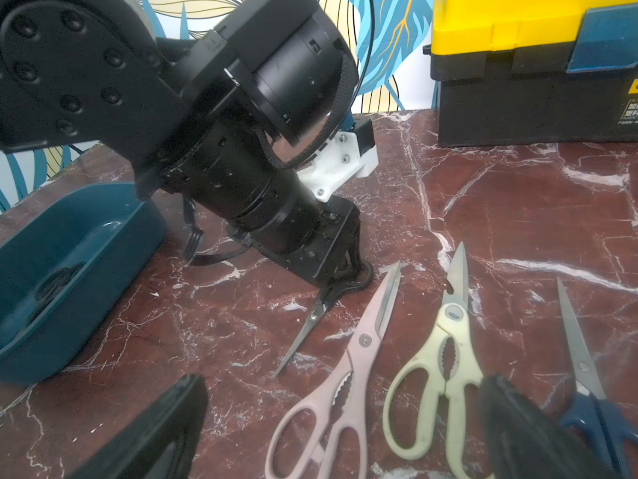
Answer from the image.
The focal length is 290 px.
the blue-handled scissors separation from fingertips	8.4 in
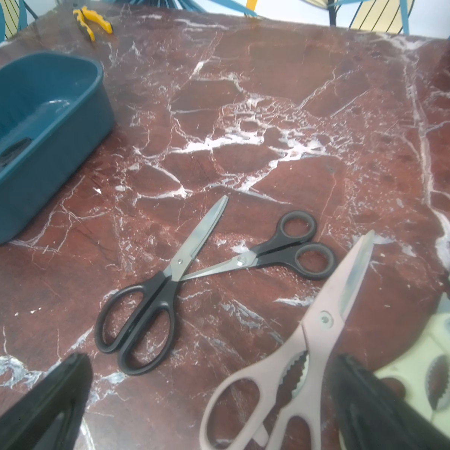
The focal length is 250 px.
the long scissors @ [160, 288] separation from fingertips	5.2 in
